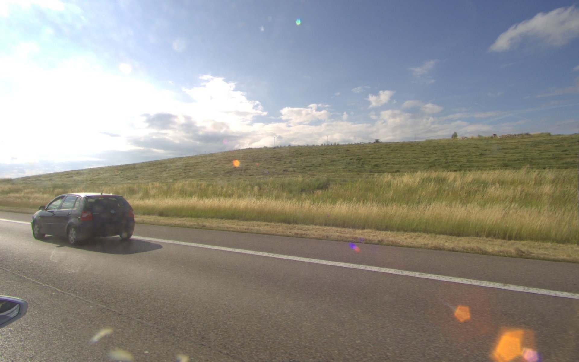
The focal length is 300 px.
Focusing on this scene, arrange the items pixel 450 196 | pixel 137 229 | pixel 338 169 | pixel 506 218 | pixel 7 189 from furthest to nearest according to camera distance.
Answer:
pixel 7 189
pixel 338 169
pixel 450 196
pixel 506 218
pixel 137 229

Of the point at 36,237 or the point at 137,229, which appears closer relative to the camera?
the point at 137,229

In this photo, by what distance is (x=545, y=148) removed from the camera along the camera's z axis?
135ft

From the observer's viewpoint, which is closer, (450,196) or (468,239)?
(468,239)

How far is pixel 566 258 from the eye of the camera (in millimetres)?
6816

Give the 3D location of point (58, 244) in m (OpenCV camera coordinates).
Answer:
(-6.43, 1.56, 8.25)

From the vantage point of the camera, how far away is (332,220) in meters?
13.1

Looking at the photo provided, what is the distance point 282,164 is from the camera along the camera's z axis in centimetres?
5447

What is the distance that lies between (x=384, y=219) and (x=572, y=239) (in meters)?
5.70

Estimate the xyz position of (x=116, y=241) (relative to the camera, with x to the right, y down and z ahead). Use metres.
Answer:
(-5.24, 1.59, 8.96)

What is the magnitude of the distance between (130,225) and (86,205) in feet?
4.08

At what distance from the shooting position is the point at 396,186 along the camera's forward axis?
26057mm

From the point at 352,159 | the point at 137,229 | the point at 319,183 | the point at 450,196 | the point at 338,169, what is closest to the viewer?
the point at 137,229

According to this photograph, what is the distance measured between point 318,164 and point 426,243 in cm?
3937

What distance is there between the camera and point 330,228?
1223 centimetres

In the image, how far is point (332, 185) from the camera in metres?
30.5

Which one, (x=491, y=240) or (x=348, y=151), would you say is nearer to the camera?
(x=491, y=240)

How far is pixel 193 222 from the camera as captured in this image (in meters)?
14.0

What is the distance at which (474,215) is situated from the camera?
1075 centimetres

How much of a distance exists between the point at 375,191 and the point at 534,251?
52.9 feet

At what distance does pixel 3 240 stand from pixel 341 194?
20332mm

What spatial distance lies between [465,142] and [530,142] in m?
12.2

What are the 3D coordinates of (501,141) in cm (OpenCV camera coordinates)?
(4172, -856, 5844)
